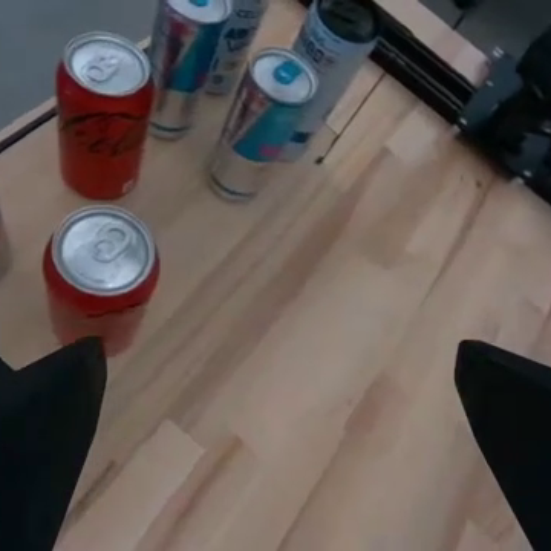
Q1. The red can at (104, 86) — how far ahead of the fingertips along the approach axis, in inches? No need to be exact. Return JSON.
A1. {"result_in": 10}

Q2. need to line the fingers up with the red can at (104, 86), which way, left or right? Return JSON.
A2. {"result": "left"}

